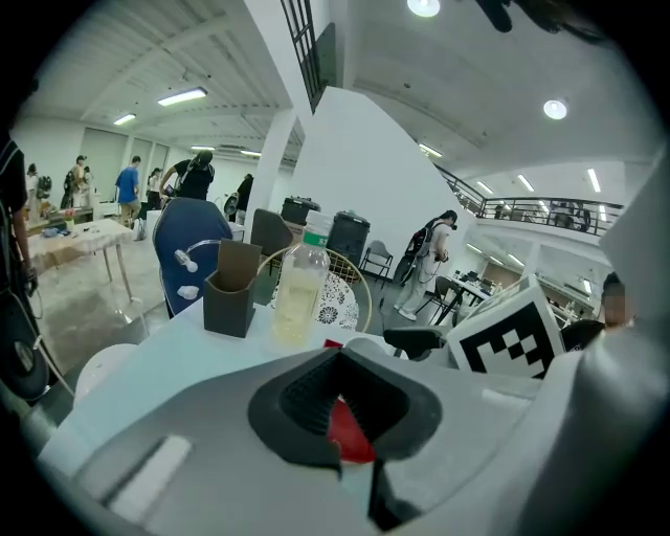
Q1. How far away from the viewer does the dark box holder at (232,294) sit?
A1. 0.23 m.

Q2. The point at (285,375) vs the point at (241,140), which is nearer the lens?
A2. The point at (285,375).

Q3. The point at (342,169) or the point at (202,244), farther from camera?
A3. The point at (342,169).

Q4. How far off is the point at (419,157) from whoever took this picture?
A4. 2.53 m.

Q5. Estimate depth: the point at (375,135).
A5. 2.42 m.

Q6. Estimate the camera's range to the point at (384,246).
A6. 2.99 m.

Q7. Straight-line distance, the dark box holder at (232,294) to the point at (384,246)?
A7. 3.01 m.

